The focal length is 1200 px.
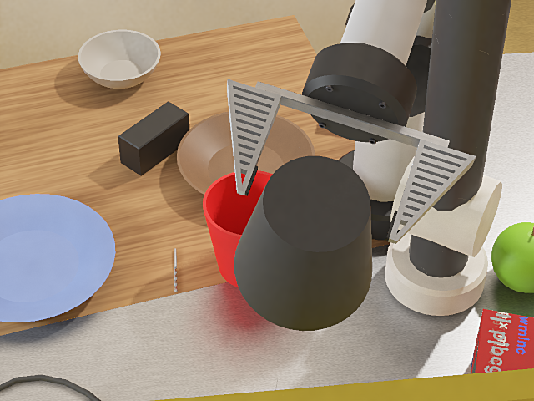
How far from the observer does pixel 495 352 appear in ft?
3.287

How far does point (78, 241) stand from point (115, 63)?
0.924 feet

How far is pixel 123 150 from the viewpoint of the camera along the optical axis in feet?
4.087

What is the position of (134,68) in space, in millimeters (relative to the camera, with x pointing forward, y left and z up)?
(1371, 151, 151)

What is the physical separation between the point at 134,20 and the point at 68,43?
0.106 meters

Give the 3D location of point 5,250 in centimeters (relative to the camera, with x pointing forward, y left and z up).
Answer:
(116.9, 25.5, -4.8)

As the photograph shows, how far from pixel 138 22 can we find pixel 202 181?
0.582 metres

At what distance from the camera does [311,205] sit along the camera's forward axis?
67.4 centimetres

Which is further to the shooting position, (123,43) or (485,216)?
(123,43)

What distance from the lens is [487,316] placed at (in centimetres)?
102.9

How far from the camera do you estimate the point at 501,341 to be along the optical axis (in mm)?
1010

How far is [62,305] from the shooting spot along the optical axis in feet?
3.630

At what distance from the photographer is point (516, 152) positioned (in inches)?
50.56

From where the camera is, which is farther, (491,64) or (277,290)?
(491,64)

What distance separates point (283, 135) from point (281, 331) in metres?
0.254

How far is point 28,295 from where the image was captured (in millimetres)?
1129

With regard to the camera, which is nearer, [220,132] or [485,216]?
[485,216]
